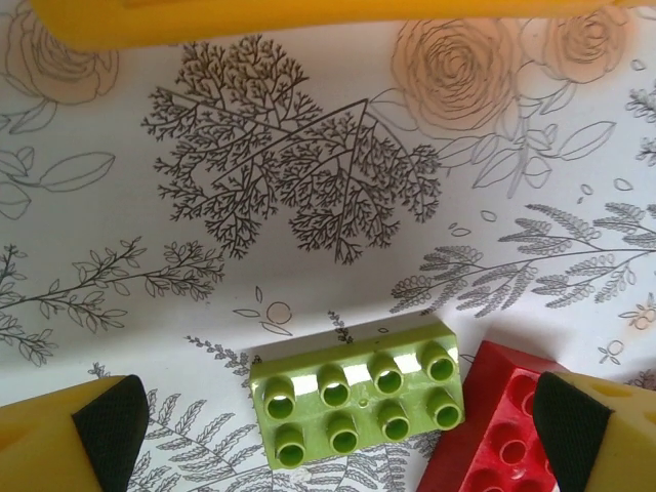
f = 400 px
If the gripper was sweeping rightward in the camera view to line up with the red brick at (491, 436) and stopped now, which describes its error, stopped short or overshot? stopped short
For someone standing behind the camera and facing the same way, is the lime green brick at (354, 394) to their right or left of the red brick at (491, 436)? left
